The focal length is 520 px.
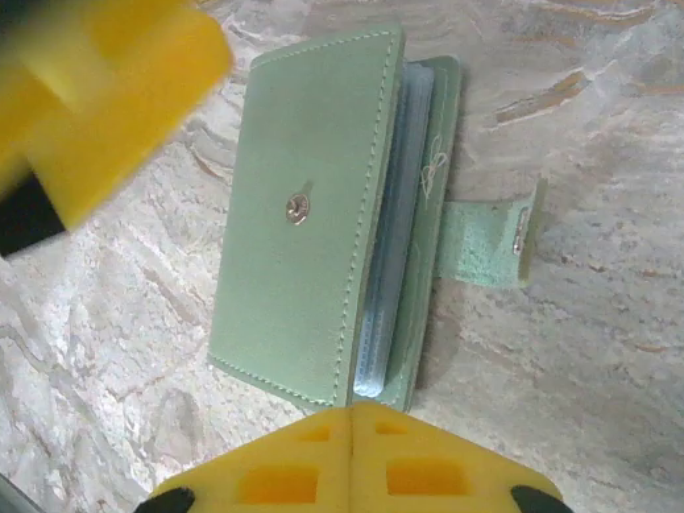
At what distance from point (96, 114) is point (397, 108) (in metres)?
0.077

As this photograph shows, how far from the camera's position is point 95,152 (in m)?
0.125

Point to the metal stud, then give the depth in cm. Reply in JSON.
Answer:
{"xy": [298, 209], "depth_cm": 14.8}

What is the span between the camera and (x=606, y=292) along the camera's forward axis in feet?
0.396

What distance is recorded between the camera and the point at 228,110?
209mm

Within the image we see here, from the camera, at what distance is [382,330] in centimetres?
14.5

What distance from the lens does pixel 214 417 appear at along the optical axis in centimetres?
19.9

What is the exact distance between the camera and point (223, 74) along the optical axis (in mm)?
134

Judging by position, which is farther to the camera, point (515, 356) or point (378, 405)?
point (515, 356)

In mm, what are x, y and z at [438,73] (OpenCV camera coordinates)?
(28, -52, 145)

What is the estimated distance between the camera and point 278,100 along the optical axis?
159mm

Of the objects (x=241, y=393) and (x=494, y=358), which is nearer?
(x=494, y=358)

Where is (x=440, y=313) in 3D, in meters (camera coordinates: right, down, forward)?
(0.028, 0.016, 0.146)

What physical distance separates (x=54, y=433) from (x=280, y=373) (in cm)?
19.4

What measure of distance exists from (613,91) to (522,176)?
0.029 metres

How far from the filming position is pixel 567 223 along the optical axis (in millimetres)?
127

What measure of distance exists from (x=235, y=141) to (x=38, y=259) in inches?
6.83

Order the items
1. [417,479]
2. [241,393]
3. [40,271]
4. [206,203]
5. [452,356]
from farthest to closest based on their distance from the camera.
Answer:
[40,271] → [206,203] → [241,393] → [452,356] → [417,479]
